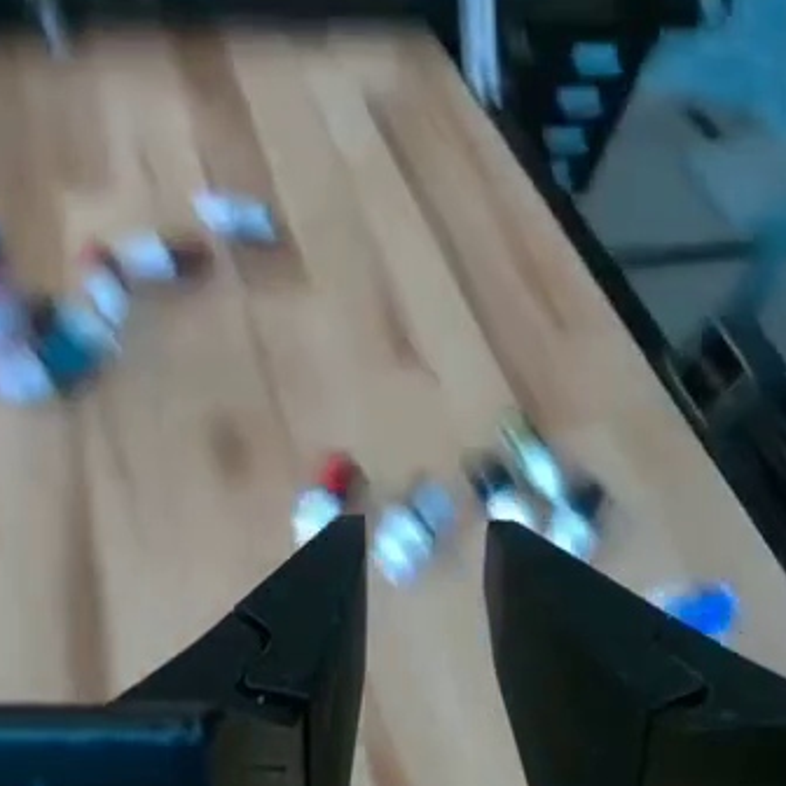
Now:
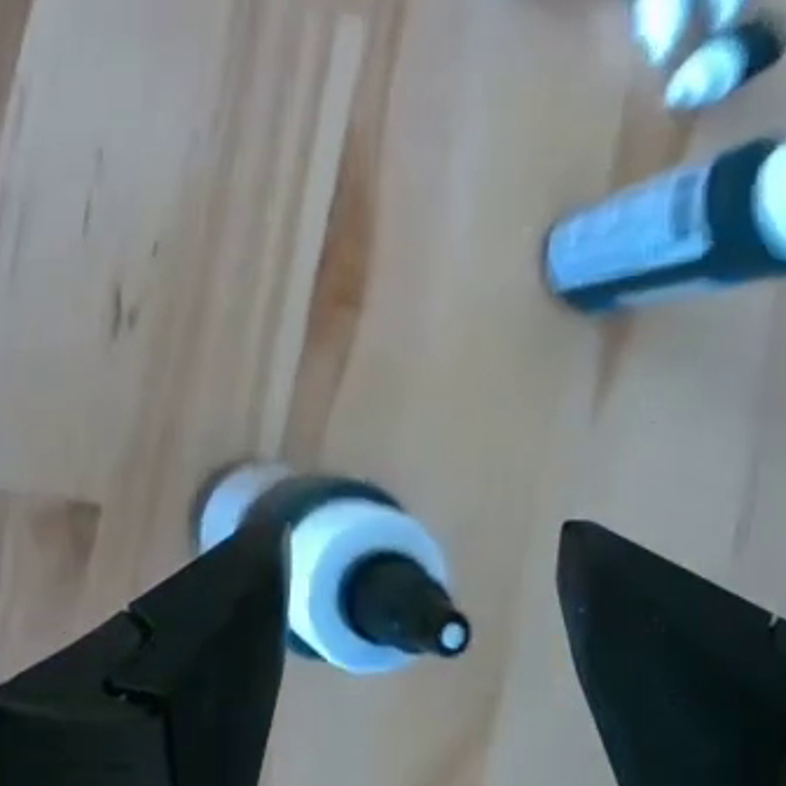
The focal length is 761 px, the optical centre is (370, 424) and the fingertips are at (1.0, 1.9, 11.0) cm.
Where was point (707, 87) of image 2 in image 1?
[573, 542]
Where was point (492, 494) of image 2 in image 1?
out of view
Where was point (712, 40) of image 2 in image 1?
[556, 509]
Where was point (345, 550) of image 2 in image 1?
out of view
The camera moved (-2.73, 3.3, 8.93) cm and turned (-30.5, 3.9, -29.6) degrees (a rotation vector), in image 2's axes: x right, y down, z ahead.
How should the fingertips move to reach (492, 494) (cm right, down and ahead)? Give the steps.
Same point in image 1: out of view, so can't triangulate
Depth by eye ~ 24.4 cm
Right of the camera = (x - centre x) * depth / focal length = (492 - 370) * 24.4 / 761 = 3.9 cm
Down from the camera = (y - centre y) * depth / focal length = (494 - 424) * 24.4 / 761 = 2.2 cm
Offset = (right, down, depth) - fingertips = (3.9, 2.2, 24.4) - (1.0, 1.9, 11.0) = (2.9, 0.3, 13.4) cm
Between the fingers? no
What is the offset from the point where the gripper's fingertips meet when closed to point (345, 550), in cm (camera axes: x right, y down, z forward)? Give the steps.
Same point in image 1: out of view, so can't triangulate
Depth by eye ~ 12.7 cm
Right of the camera = (x - centre x) * depth / focal length = (345 - 370) * 12.7 / 761 = -0.4 cm
Down from the camera = (y - centre y) * depth / focal length = (550 - 424) * 12.7 / 761 = 2.1 cm
Offset = (right, down, depth) - fingertips = (-0.4, 2.1, 12.7) - (1.0, 1.9, 11.0) = (-1.4, 0.2, 1.7) cm
Between the fingers? no
